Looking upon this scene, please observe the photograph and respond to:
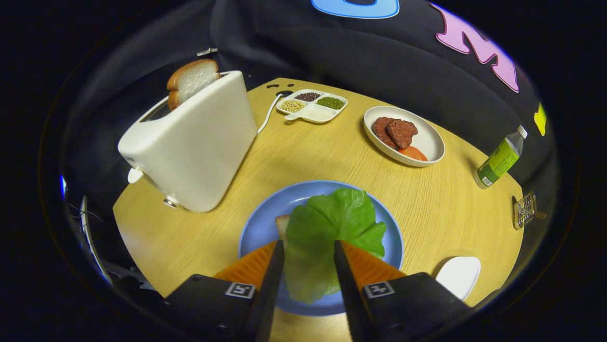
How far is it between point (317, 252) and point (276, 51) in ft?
2.52

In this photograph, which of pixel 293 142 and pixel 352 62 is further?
pixel 352 62

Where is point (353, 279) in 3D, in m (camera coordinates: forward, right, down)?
(0.076, 0.028, 0.072)

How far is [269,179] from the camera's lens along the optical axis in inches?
10.57

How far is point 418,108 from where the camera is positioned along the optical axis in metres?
0.43

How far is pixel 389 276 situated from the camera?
7.1 cm

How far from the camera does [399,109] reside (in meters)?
0.37

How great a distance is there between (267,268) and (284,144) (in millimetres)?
265

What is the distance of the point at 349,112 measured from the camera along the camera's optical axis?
1.325ft

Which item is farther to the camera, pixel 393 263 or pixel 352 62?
pixel 352 62

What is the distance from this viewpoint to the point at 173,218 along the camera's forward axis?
8.58 inches

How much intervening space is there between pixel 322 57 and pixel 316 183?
544 mm

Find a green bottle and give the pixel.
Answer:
[499, 159]

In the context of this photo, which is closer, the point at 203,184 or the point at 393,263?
the point at 393,263

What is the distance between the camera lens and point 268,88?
20.57 inches

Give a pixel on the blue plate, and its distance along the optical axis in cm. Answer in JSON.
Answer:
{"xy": [258, 231], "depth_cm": 19.1}

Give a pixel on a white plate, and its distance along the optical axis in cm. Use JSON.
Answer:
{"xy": [431, 138], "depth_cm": 32.1}

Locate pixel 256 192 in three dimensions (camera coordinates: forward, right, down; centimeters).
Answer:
(25.3, -7.3, 3.7)

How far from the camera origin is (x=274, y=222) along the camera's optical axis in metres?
0.20

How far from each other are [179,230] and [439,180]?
48.0 cm

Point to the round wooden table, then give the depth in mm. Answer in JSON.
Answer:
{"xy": [441, 211], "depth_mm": 212}

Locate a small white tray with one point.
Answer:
(459,275)

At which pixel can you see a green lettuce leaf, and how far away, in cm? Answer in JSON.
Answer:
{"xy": [332, 226], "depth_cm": 15.8}
